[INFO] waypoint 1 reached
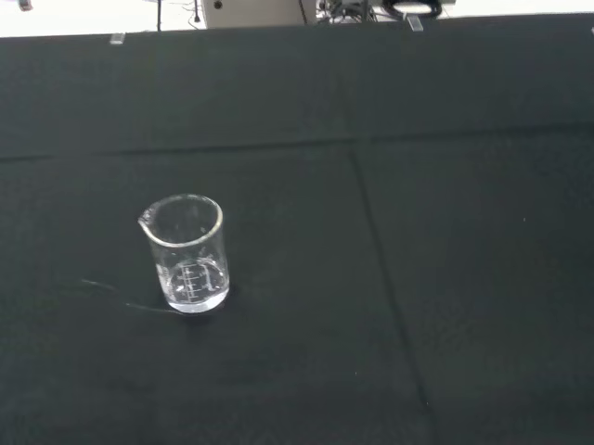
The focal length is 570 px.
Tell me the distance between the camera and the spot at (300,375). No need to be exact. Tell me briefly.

I'd estimate 0.49 m.

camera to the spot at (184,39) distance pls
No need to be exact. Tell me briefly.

Close to 0.94 m.

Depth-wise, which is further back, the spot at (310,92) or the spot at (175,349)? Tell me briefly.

The spot at (310,92) is deeper.

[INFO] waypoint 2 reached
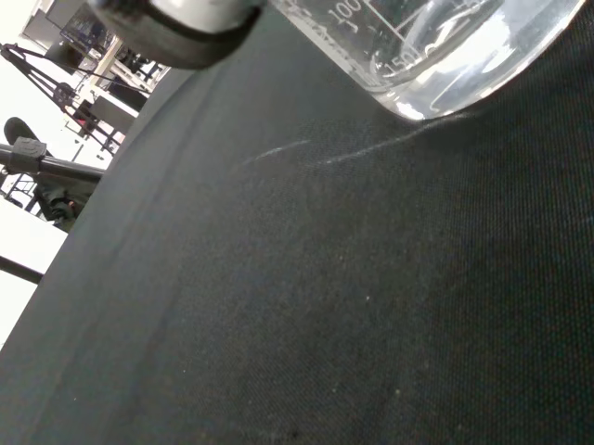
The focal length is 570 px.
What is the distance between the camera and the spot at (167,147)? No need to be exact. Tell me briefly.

The camera is 0.41 m from the spot at (167,147).

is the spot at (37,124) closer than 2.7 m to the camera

Nope

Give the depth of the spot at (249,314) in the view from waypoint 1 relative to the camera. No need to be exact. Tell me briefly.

It's roughly 0.54 m from the lens.

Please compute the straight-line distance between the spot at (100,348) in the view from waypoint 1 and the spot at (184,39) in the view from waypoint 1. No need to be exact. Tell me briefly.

Estimated: 0.59 m.

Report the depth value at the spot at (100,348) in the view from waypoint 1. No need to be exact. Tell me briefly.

0.51 m from the camera.

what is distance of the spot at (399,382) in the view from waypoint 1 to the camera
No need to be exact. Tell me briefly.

Looks like 0.49 m.

